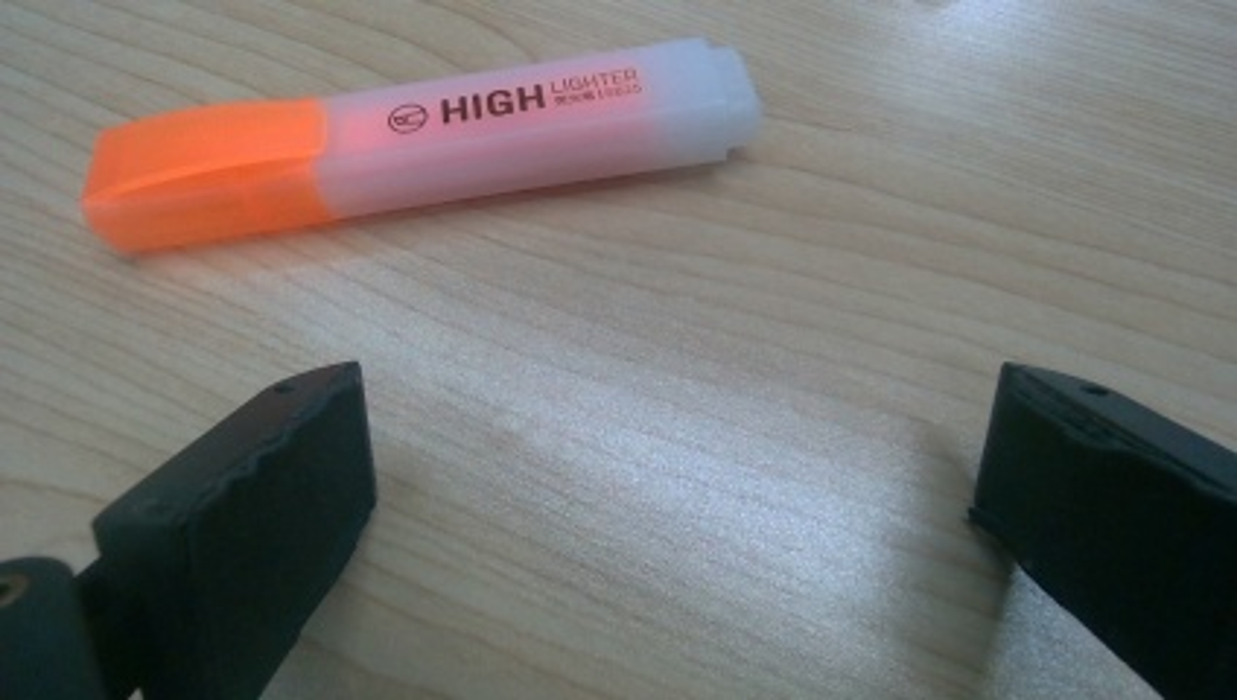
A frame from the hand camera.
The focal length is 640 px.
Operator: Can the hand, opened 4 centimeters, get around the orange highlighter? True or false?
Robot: True
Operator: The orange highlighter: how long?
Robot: 12.1 centimeters
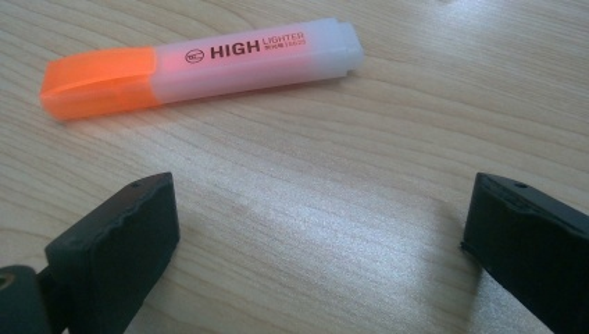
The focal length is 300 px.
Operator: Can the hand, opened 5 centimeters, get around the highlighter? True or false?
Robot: True
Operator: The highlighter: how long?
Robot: 12.0 centimeters
